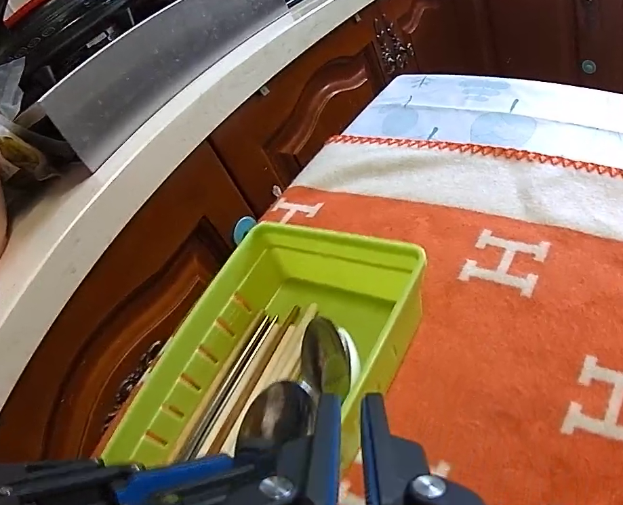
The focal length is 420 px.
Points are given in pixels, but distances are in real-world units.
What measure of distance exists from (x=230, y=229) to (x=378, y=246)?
0.266m

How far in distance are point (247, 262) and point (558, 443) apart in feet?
0.682

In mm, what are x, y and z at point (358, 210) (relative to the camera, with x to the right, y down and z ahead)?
(36, -32, 313)

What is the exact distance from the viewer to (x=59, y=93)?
0.298 metres

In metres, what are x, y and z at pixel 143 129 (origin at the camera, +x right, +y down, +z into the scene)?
(-0.162, -0.120, 0.365)

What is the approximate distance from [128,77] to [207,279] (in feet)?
0.757

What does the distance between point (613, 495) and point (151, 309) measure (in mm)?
399

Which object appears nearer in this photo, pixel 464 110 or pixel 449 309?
pixel 449 309

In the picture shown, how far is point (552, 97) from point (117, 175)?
1.316 feet

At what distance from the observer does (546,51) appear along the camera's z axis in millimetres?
815

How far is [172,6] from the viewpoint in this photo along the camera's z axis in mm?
368

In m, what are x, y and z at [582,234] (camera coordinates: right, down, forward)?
(0.171, -0.016, 0.223)

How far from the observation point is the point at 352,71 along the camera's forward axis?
0.587m

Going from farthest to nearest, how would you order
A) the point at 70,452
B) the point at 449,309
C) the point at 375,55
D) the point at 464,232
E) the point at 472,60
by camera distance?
1. the point at 472,60
2. the point at 375,55
3. the point at 70,452
4. the point at 464,232
5. the point at 449,309

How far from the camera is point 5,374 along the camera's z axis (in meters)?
0.244

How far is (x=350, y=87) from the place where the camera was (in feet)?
1.939

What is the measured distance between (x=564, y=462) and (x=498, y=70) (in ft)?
3.439

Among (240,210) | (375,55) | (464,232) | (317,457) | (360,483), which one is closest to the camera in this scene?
(317,457)

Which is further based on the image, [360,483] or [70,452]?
[70,452]

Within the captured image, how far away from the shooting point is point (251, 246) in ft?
0.872

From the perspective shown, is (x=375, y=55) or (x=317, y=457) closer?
(x=317, y=457)

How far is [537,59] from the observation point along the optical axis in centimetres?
84.6

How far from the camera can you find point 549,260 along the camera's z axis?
0.726 feet
